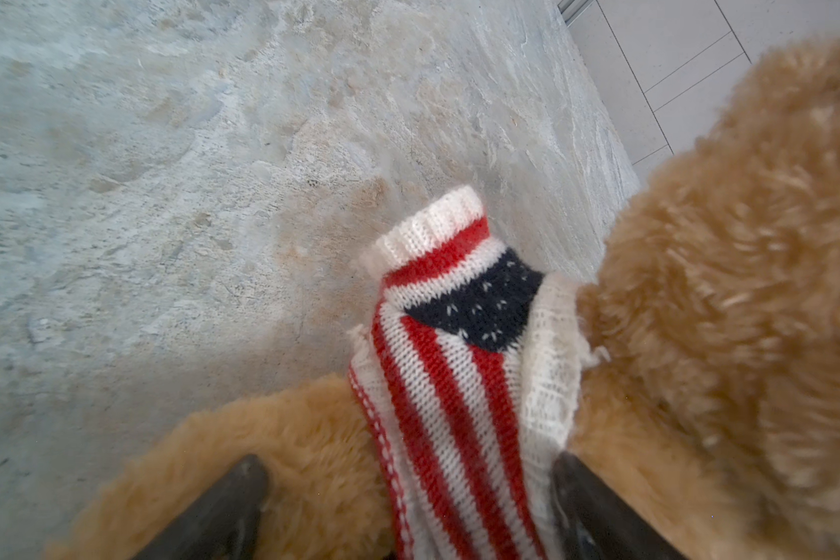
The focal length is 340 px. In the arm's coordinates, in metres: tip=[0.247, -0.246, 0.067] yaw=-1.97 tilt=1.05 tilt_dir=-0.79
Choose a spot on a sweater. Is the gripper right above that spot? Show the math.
Sweater: at (451, 374)
Spot straight below the gripper: (380, 470)
Error right in the image ~ 0.011 m
Error up in the image ~ 0.024 m
Image right, in the arm's axes = (cos(yaw), sin(yaw)) = (cos(-1.97), sin(-1.97)) = (-0.389, -0.921)
Image up, in the arm's axes = (-sin(yaw), cos(yaw)) = (0.921, -0.389)
Move = error right * image right + error up * image up = 0.011 * (-0.389, -0.921) + 0.024 * (0.921, -0.389) = (0.018, -0.019) m
Target = tip + move = (0.247, -0.246) + (0.018, -0.019) = (0.265, -0.265) m
Length of the move = sqrt(0.018**2 + (-0.019)**2) = 0.026 m
Lined up (within 0.02 m)? 0.026 >= 0.02, so no
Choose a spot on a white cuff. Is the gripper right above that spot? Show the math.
White cuff: at (430, 228)
Spot straight below the gripper: (380, 470)
Error right in the image ~ -0.001 m
Error up in the image ~ 0.065 m
Image right, in the arm's axes = (cos(yaw), sin(yaw)) = (cos(-1.97), sin(-1.97)) = (-0.389, -0.921)
Image up, in the arm's axes = (-sin(yaw), cos(yaw)) = (0.921, -0.389)
Move = error right * image right + error up * image up = -0.001 * (-0.389, -0.921) + 0.065 * (0.921, -0.389) = (0.060, -0.024) m
Target = tip + move = (0.247, -0.246) + (0.060, -0.024) = (0.307, -0.270) m
Length of the move = sqrt(0.060**2 + (-0.024)**2) = 0.065 m
Lined up (within 0.02 m)? 0.065 >= 0.02, so no
